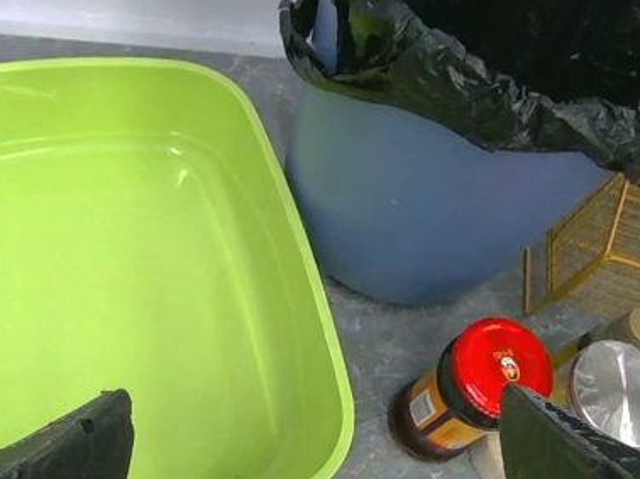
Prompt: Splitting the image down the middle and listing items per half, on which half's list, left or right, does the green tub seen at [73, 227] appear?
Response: Left

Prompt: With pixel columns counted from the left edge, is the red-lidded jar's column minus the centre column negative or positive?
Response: Positive

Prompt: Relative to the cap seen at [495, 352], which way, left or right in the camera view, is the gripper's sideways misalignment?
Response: Left

